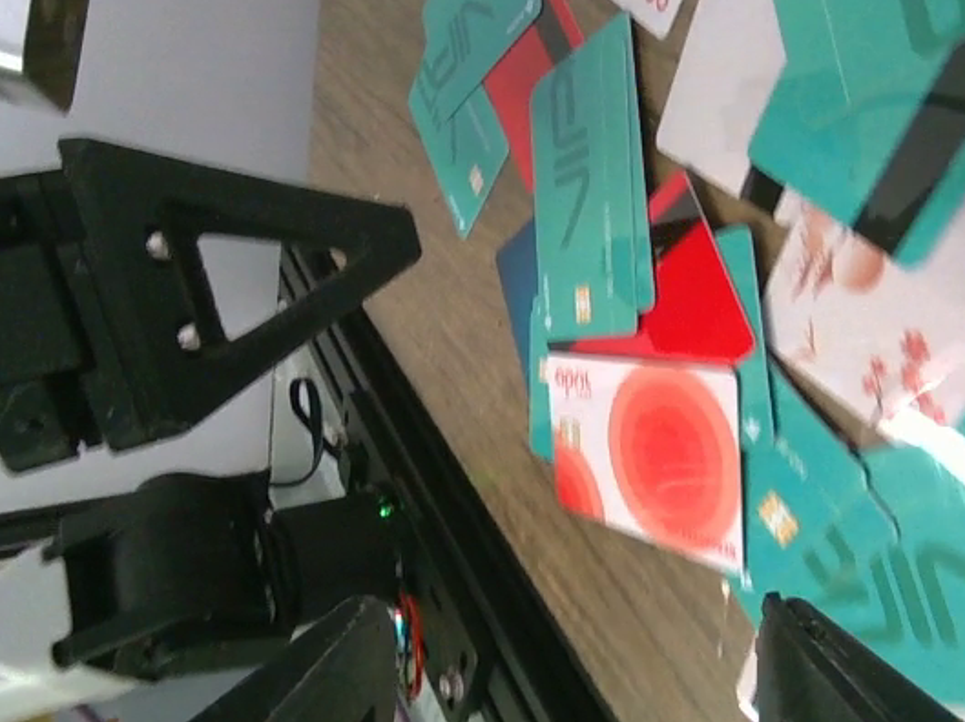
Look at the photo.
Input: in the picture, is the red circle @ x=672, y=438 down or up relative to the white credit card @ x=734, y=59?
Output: down
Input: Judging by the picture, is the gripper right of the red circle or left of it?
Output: left
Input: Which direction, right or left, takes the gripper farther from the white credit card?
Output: left
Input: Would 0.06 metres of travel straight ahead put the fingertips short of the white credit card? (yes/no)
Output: yes
